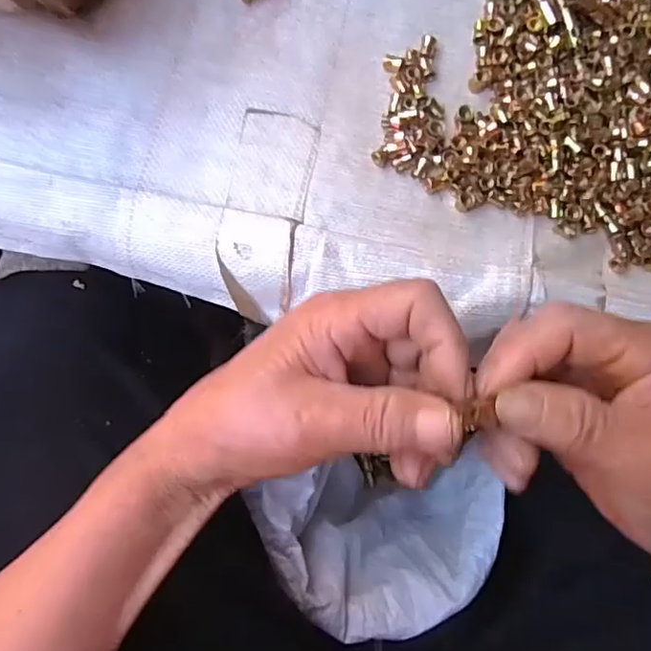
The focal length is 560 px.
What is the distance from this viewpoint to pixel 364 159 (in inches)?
12.13

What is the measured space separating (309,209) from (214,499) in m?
0.153

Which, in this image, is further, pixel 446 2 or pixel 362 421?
pixel 446 2

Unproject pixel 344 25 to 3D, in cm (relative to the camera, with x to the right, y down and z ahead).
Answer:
(1.1, -17.6, 31.4)

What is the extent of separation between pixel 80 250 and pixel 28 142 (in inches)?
2.42

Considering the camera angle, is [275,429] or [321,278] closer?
[275,429]

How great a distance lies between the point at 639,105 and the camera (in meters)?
0.300

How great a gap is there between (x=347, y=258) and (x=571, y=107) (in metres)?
0.152

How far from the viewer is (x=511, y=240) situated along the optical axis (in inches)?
12.01

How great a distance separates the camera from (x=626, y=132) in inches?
11.76

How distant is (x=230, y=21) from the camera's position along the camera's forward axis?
31.1 centimetres

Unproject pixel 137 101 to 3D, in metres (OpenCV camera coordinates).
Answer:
(-0.102, -0.123, 0.300)

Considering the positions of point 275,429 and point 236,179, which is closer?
point 275,429

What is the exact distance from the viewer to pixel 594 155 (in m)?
0.299

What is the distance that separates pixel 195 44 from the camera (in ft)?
1.008

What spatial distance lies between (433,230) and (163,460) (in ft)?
0.590

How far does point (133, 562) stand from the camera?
246 mm

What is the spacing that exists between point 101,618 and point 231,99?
258 millimetres

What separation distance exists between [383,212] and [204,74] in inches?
4.99

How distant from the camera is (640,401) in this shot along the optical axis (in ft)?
0.672

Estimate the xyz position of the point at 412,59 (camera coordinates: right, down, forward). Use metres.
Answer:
(0.050, -0.152, 0.306)
